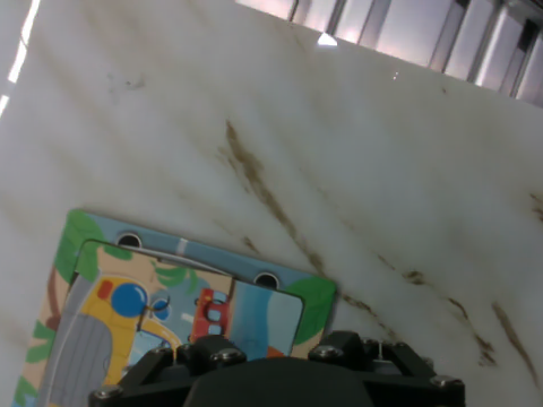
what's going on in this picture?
a black gripper is over a colorful beach-themed picture puzzle on a pale marbled surface, with a shiny ridged metal thing at the top right.
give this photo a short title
colorful puzzle on a marble surface
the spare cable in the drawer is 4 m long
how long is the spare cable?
the spare cable is 4 m long.
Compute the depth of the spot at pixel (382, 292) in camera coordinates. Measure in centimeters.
Roughly 27.3cm
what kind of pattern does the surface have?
it's whitish with brown, marble-like veins running diagonally.
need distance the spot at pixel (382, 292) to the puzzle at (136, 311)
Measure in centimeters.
Roughly 13.1cm
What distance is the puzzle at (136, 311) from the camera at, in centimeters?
Roughly 27.3cm
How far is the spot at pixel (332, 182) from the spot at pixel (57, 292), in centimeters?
Roughly 15.7cm
